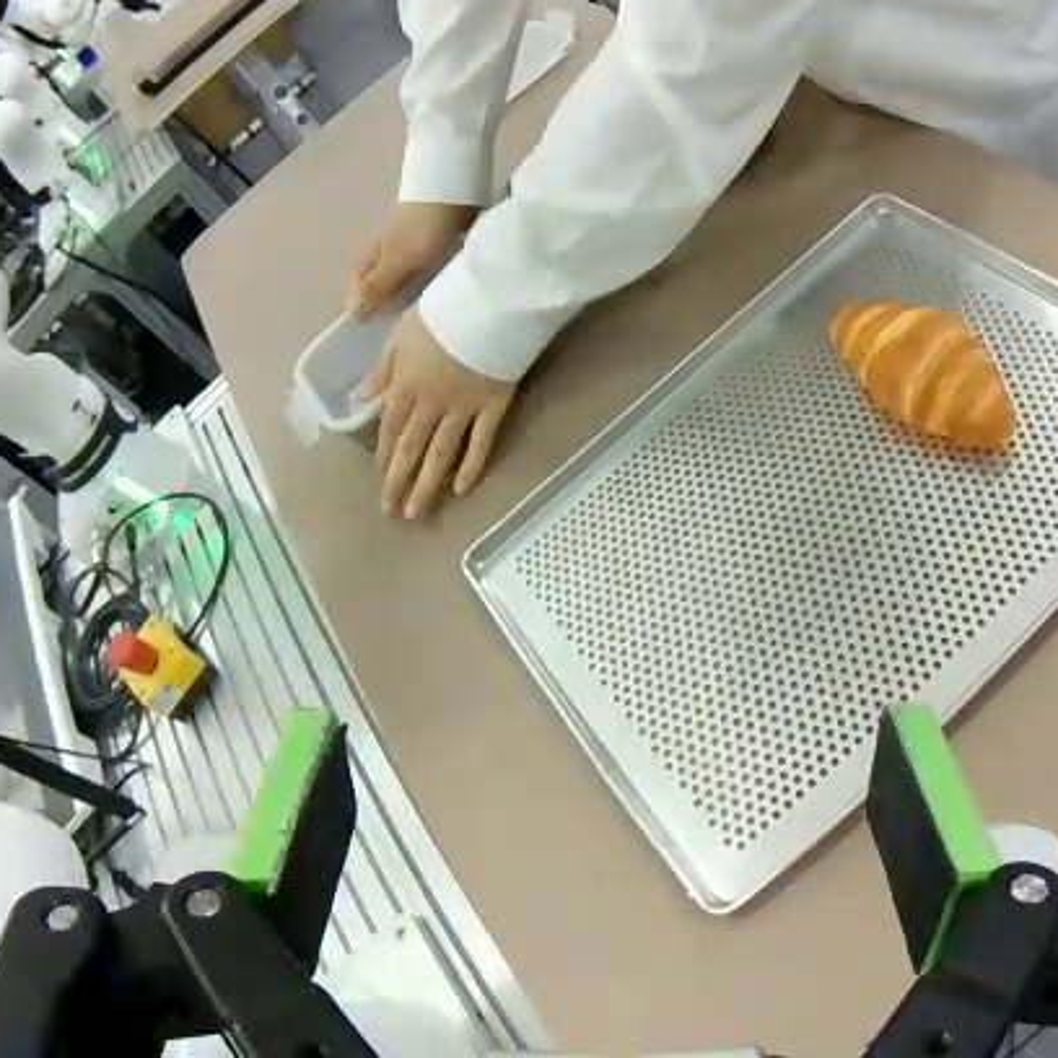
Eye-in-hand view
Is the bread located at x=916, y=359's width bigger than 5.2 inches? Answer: no
